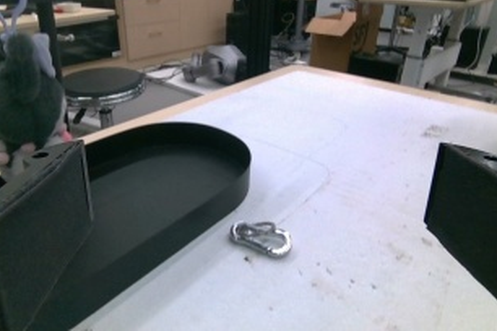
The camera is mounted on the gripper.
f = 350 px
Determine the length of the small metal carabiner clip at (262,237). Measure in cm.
About 4.8 cm
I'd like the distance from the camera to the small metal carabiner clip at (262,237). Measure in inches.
About 10.8 in
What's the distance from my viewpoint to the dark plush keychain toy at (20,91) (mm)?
About 228 mm
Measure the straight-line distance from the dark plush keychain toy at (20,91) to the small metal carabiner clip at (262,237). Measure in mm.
About 200 mm
